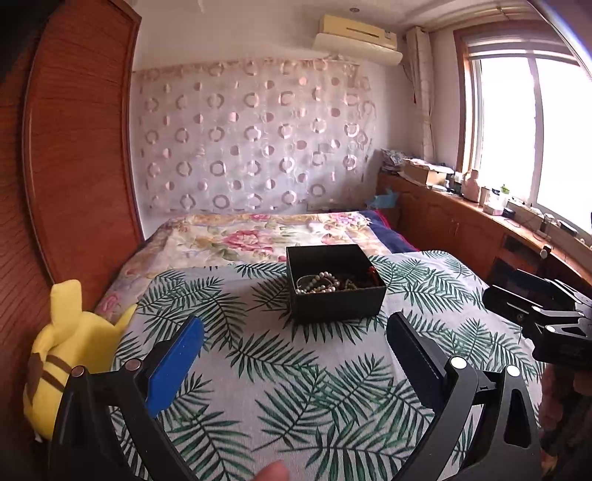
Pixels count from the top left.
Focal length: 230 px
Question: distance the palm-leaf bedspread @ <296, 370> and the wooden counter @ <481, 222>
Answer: 1.44 m or so.

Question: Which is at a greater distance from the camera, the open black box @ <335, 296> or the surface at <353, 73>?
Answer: The more distant is the surface at <353, 73>.

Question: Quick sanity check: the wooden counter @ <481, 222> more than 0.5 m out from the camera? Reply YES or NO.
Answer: YES

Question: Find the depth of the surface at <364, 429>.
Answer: It's about 0.17 m away.

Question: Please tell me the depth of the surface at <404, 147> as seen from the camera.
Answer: The surface at <404, 147> sits about 2.09 m away.

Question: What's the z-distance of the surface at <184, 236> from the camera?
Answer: Roughly 1.14 m.

